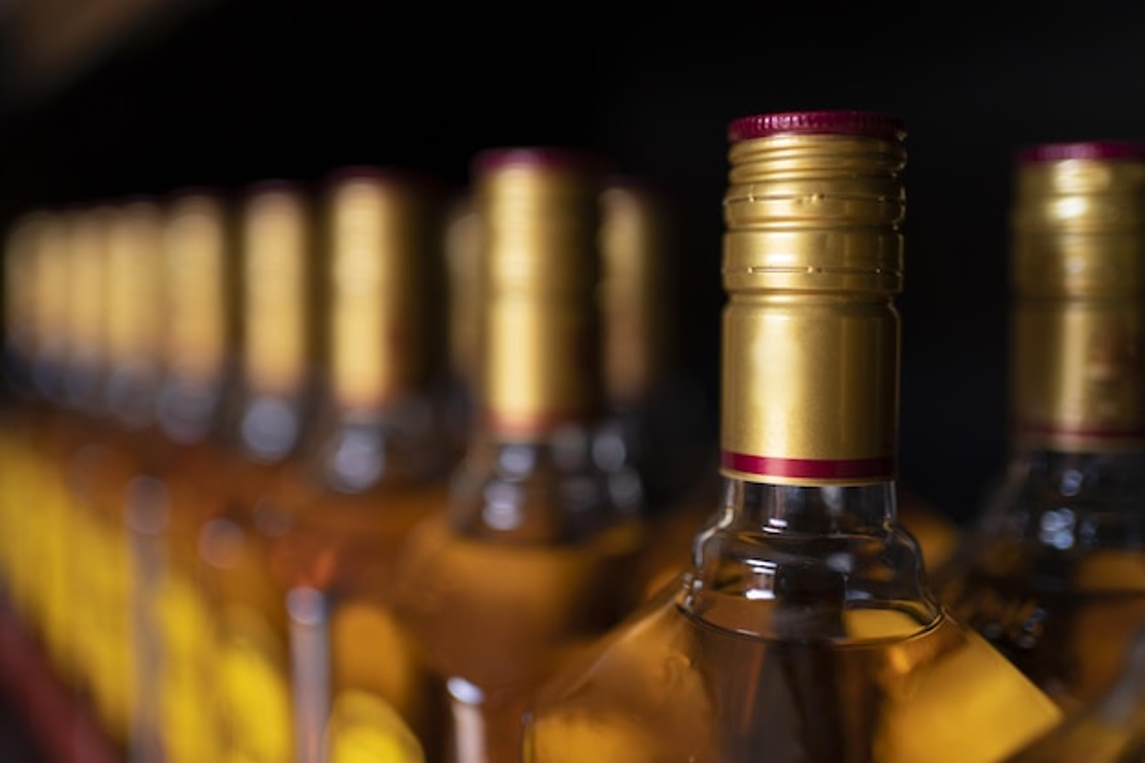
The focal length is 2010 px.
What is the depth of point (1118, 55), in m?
0.51
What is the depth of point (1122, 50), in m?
0.51
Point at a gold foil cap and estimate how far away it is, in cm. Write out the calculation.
Position in the image: (813, 299)
Edge pixels: (805, 482), (816, 112)
Size in pixels = √((816 − 805)² + (482 − 112)²) = 370 px
Actual size ≈ 5.9 cm
Depth = focal length × actual size ÷ size in pixels = 2010 × 5.9 ÷ 370 = 32.1 cm
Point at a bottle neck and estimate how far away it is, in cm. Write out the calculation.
Position in the image: (809, 564)
Edge pixels: (694, 553), (924, 575)
Size in pixels = √((924 − 694)² + (575 − 553)²) = 231 px
Actual size ≈ 4.0 cm
Depth = focal length × actual size ÷ size in pixels = 2010 × 4.0 ÷ 231 = 34.8 cm
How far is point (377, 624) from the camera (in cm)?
44.1
